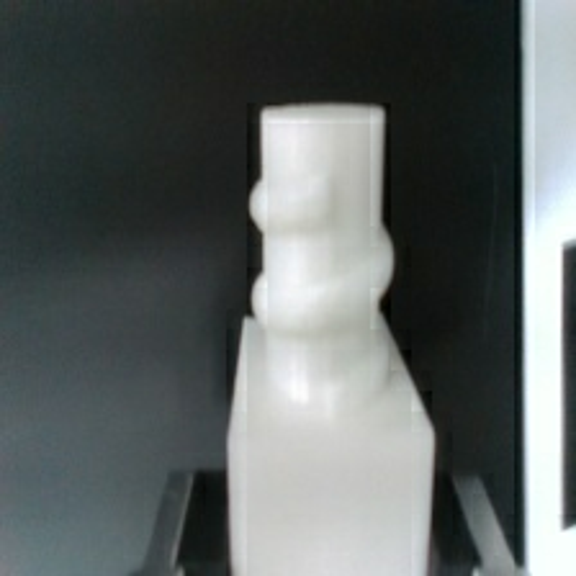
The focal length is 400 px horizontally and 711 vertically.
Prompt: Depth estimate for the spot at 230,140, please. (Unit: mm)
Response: 95 millimetres.

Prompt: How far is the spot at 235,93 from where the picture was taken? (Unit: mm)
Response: 94 millimetres.

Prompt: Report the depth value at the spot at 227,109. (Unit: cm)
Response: 9.4 centimetres.

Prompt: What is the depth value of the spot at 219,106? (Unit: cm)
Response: 9.4 centimetres.

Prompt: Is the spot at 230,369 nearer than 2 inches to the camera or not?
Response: No.

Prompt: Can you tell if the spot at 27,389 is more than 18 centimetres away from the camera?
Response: No.

